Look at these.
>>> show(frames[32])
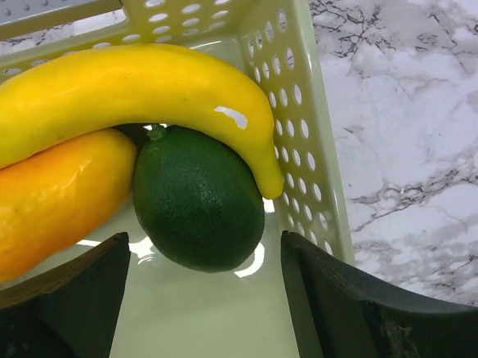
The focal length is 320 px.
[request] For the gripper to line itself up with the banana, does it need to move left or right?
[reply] left
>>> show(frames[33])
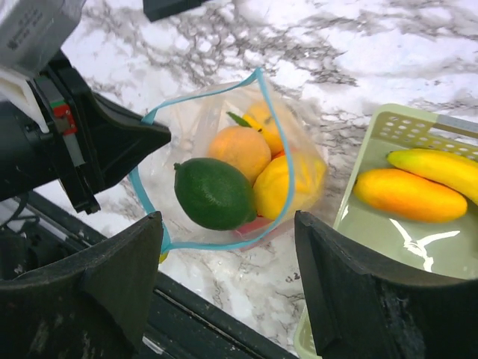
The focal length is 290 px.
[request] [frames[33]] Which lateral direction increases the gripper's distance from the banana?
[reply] left
